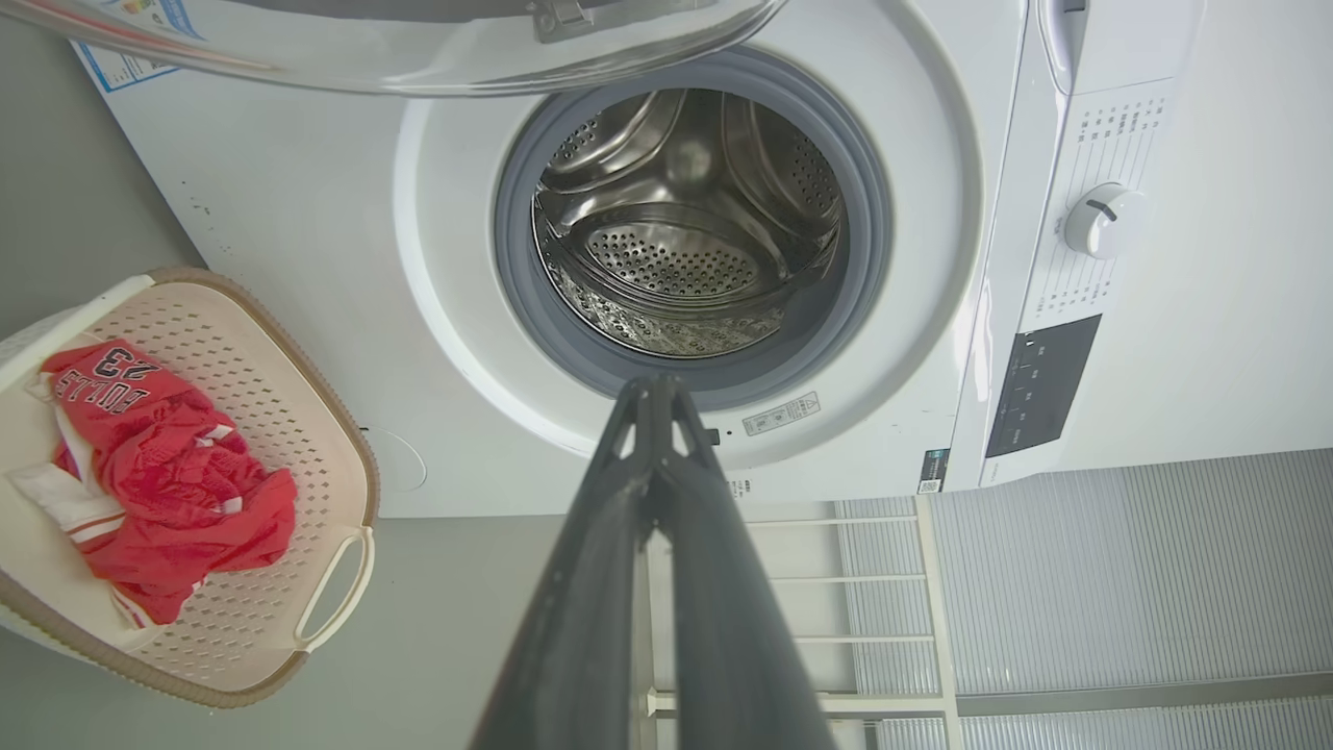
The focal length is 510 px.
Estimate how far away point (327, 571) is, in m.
0.467
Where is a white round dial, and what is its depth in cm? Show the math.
Pixel: (1104, 225)
Opposite edges: (1090, 255), (1120, 186)
Size in the image = √((1120 − 1090)² + (255 − 186)²) = 75 px
Actual size ≈ 5.7 cm
Depth = focal length × actual size ÷ size in the image = 510 × 5.7 ÷ 75 = 38.8 cm
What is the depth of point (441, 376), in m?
0.527
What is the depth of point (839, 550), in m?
1.555
